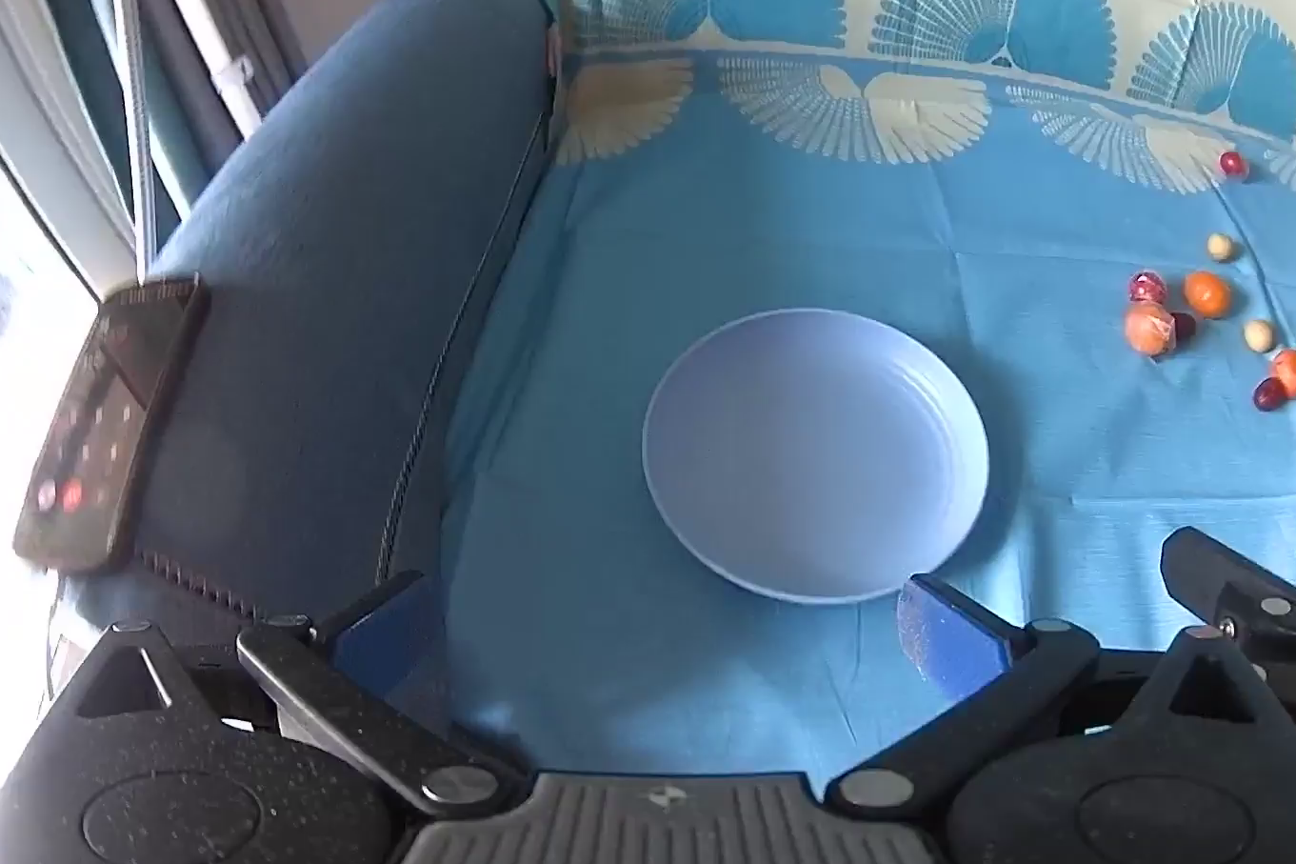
The pale blue plate has a width of 191 millimetres.
The distance separating the orange fruit at (1208, 293) and the pale blue plate at (812, 452) is roughly 348 millimetres.
